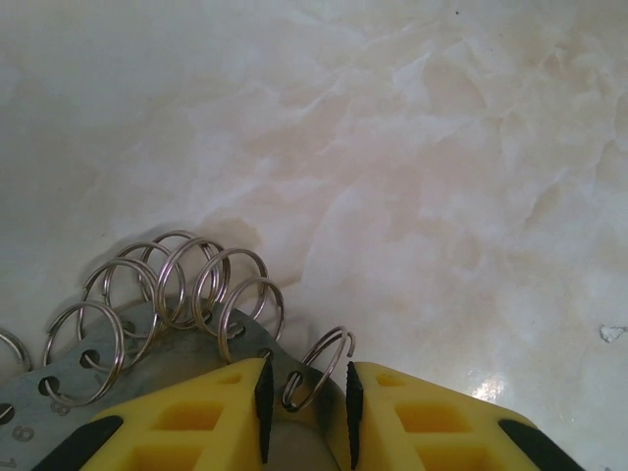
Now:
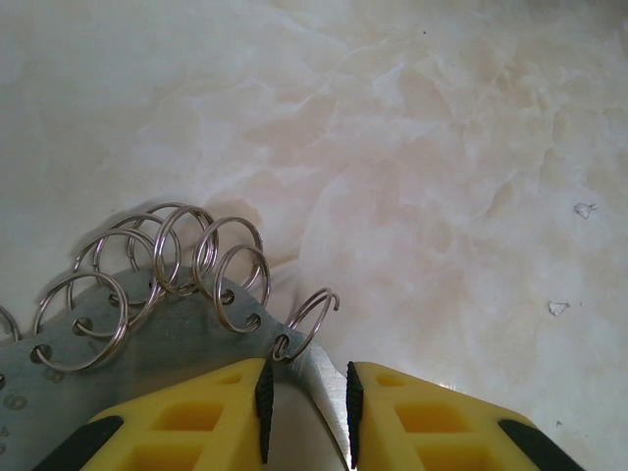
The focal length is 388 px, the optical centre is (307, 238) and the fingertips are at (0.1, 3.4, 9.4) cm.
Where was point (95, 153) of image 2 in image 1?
[86, 175]
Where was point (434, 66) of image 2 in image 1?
[467, 52]
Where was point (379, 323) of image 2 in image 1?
[394, 354]
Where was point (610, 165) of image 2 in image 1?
out of view
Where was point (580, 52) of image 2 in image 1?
out of view
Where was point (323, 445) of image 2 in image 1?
out of view
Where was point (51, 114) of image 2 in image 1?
[43, 135]
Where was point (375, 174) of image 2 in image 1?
[392, 182]
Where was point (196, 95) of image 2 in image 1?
[193, 105]
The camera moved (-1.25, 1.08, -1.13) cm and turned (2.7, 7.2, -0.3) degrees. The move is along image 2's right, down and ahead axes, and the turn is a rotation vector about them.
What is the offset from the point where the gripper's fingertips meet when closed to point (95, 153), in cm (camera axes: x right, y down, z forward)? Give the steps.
Match in image 1: (86, 175)
Lens distortion: small
Corrected for the turn = (86, 175) rotated by (-2.7, -7.2, 0.3) degrees = (18, 188)
Parallax in x = 18 - 95 = -77 px
Pixels from centre = 18 - 307 = -289 px
Depth = (focal length × move right - pixels from centre × move ahead) / parallax = (388 × (-1.25) - (-289) × (-1.13)) / (-77) = (-485 - 326.57) / (-77) = -811.57 / (-77) = 10.5 cm
Right of the camera = (x - centre x) × depth / focal length = (95 - 307) × 10.5 / 388 = -5.7 cm
Down from the camera = (y - centre y) × depth / focal length = (153 - 238) × 10.5 / 388 = -2.3 cm
Offset = (right, down, depth) - fingertips = (-5.7, -2.3, 10.5) - (0.1, 3.4, 9.4) = (-5.8, -5.7, 1.1) cm
Would closing now pinch that exact spot? no
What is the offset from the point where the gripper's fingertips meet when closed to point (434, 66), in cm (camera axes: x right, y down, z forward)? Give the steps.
Match in image 1: (467, 52)
Lens distortion: small
Corrected for the turn = (467, 52) rotated by (-2.7, -7.2, 0.3) degrees = (411, 82)
Parallax in x = 411 - 434 = -23 px
Pixels from centre = 411 - 307 = 104 px
Depth = (focal length × move right - pixels from centre × move ahead) / parallax = (388 × (-1.25) - 104 × (-1.13)) / (-23) = (-485 - (-117.52)) / (-23) = -367.48 / (-23) = 16.0 cm
Right of the camera = (x - centre x) × depth / focal length = (434 - 307) × 16.0 / 388 = 5.2 cm
Down from the camera = (y - centre y) × depth / focal length = (66 - 238) × 16.0 / 388 = -7.1 cm
Offset = (right, down, depth) - fingertips = (5.2, -7.1, 16.0) - (0.1, 3.4, 9.4) = (5.1, -10.5, 6.6) cm
Would closing now pinch that exact spot? no
